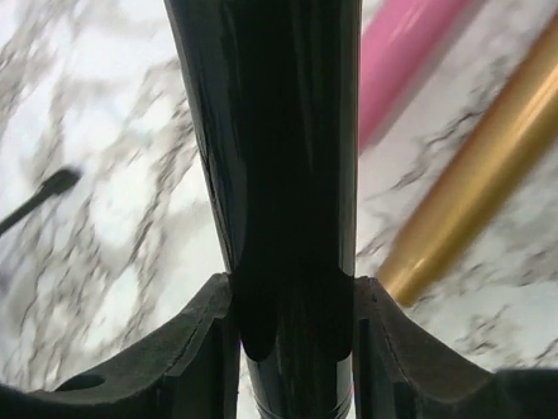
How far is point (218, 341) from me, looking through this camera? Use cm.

10.3 cm

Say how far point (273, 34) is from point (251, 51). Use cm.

0.5 cm

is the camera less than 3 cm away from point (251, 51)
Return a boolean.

false

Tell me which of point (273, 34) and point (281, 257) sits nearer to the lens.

point (273, 34)

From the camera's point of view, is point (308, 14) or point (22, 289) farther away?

point (22, 289)

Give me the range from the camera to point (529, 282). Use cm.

23.1 cm

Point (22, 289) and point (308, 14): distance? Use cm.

36.6 cm

